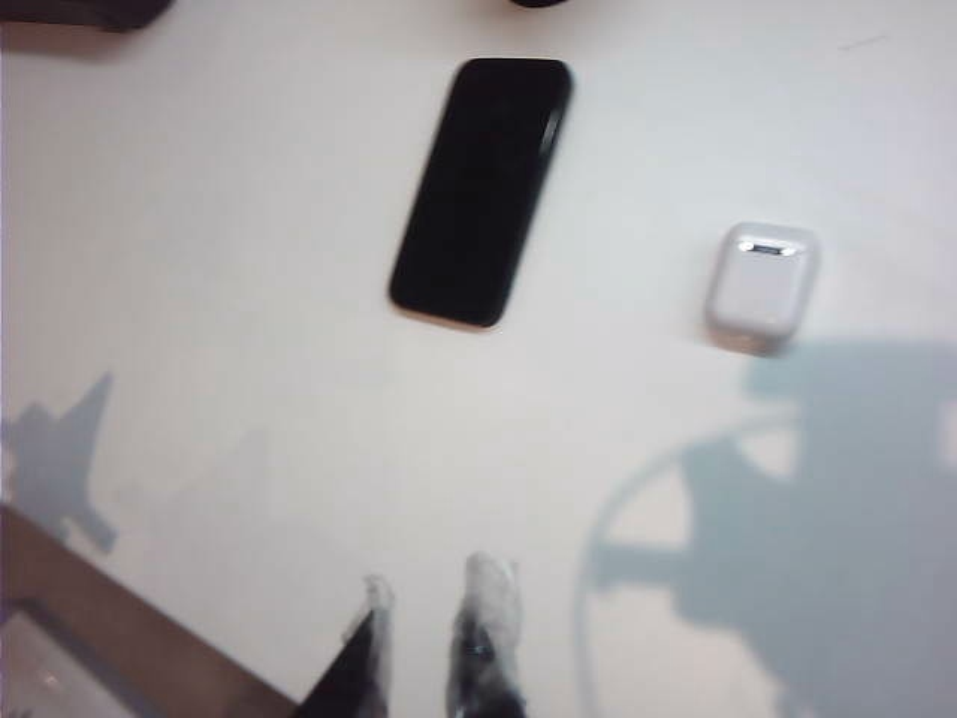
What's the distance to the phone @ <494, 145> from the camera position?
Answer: ~41 centimetres
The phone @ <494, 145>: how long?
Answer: ~17 centimetres
